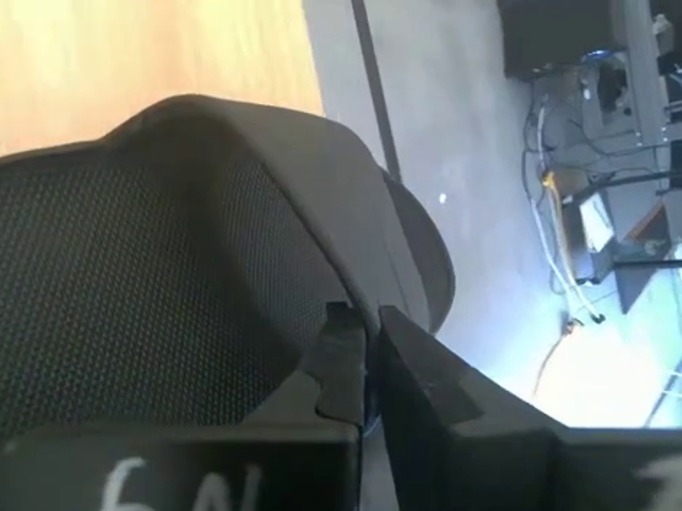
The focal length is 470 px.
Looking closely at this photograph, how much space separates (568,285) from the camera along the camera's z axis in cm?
294.5

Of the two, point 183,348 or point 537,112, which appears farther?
point 537,112

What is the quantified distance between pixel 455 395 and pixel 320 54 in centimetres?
173.9

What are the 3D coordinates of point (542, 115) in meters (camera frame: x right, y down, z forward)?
(1.170, -0.820, 2.806)

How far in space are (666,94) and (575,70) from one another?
18.39 inches

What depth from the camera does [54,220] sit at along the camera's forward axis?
0.416ft

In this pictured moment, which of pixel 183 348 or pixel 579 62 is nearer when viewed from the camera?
pixel 183 348

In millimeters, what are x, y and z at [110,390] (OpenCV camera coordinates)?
(-64, 38, 127)

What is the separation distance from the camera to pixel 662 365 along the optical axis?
412.5 cm

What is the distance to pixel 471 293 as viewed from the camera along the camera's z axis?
223.4 centimetres

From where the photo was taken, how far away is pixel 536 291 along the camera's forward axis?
104.92 inches

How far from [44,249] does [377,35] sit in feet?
6.426

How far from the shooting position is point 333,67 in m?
1.687

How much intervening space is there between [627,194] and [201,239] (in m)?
3.772

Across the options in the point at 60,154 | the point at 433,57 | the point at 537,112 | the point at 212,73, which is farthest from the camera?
the point at 537,112

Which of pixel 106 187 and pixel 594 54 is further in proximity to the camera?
pixel 594 54

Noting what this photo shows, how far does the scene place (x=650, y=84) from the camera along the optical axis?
2467 millimetres

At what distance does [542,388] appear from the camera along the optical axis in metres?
2.637

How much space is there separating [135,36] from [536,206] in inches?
110.89

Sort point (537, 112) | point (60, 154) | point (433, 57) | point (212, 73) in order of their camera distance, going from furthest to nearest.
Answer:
point (537, 112)
point (433, 57)
point (212, 73)
point (60, 154)

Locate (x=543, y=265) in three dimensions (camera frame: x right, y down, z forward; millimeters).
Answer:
(1152, 58, 2747)

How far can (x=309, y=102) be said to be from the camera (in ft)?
0.699

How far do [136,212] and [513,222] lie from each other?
2.583 m
